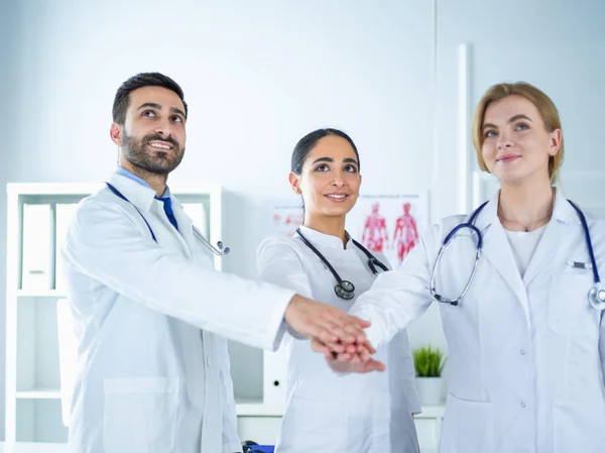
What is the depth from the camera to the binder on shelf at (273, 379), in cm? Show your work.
Opposite edges: (282, 344), (281, 406)
Actual span parallel to the image plane ≈ 31.3 cm
Span in the image = √((282 - 281)² + (406 - 344)²) = 62 px
Focal length ≈ 640 px
Distance from the camera = focal length · actual span / span in the image = 640 · 31.3 / 62 = 323.1 cm
